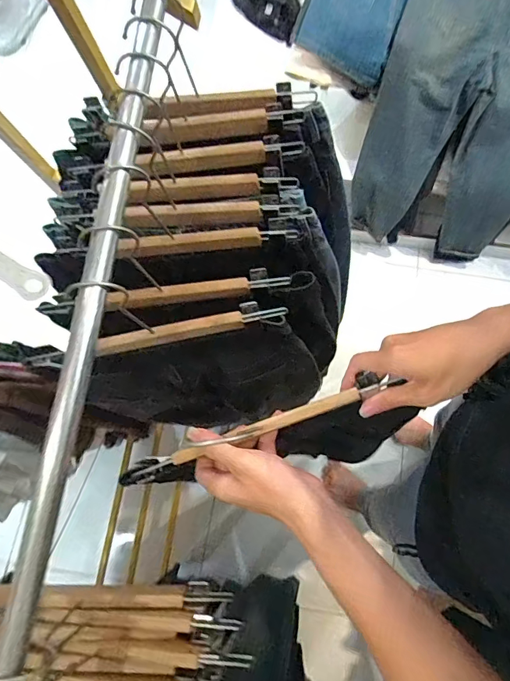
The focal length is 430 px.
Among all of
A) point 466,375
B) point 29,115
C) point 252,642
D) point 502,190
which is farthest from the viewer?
point 29,115

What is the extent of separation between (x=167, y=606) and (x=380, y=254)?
1.361 metres

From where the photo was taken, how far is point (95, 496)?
1.500m

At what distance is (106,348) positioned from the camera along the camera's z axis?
20.47 inches

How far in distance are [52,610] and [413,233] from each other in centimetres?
141.0

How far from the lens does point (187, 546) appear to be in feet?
4.490

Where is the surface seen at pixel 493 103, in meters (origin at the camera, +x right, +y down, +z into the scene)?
(0.662, -0.653, 1.095)

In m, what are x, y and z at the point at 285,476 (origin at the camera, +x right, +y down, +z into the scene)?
(0.031, 0.125, 0.395)

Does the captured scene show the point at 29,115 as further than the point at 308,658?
Yes

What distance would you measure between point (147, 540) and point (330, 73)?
152.4 centimetres

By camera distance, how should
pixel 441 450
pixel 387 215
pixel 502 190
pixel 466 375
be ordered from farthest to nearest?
pixel 387 215 → pixel 502 190 → pixel 441 450 → pixel 466 375

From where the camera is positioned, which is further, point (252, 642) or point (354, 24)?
point (354, 24)

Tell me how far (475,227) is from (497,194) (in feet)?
0.454

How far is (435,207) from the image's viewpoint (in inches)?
52.78

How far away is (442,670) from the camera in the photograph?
335 mm

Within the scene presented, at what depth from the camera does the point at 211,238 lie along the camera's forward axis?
521 mm

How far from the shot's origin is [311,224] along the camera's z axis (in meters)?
0.556

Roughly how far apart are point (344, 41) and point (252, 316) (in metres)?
1.014

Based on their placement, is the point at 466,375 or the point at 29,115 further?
the point at 29,115

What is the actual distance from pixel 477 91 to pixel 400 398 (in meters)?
1.107

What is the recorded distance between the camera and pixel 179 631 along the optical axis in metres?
0.444

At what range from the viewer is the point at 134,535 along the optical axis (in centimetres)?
144.9

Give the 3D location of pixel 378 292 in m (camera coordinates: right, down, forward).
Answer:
(0.492, -0.190, 1.619)
